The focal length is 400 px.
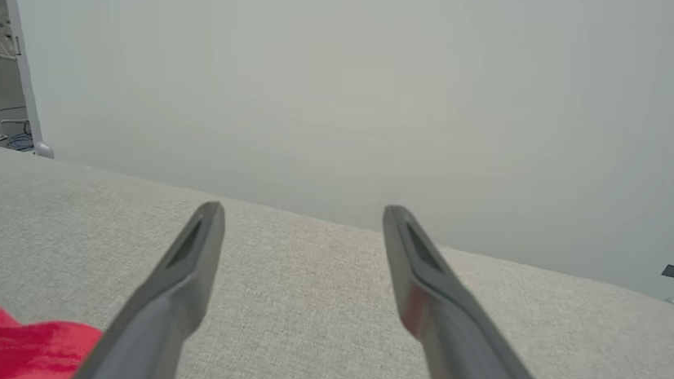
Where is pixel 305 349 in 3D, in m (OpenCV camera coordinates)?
(-0.023, 0.113, 0.284)

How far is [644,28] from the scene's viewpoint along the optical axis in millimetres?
517

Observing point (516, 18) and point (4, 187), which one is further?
point (516, 18)

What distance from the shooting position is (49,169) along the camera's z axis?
18.08 inches

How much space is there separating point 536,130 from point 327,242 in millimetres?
363

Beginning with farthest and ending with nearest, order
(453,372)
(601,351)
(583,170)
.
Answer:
(583,170) > (601,351) > (453,372)

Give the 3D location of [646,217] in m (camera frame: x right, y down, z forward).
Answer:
(0.443, 0.039, 0.621)

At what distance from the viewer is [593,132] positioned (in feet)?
1.91

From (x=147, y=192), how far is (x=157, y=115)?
1.004ft

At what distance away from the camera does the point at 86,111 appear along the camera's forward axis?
72.6 centimetres

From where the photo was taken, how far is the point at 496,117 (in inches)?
23.39

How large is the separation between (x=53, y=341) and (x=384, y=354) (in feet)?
0.70

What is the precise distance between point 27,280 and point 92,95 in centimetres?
53.9

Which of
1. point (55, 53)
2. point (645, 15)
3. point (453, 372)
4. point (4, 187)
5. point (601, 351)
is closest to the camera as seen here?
point (453, 372)

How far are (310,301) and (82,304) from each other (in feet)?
0.57

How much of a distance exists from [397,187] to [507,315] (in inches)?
12.96

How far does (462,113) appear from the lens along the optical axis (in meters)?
0.60

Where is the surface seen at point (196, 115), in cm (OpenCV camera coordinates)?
(-25.0, -13.1, 68.0)

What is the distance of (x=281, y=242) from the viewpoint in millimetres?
401

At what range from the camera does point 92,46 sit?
2.165 ft

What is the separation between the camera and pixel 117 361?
59 mm

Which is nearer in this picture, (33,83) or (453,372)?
(453,372)

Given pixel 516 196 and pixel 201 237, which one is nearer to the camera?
pixel 201 237
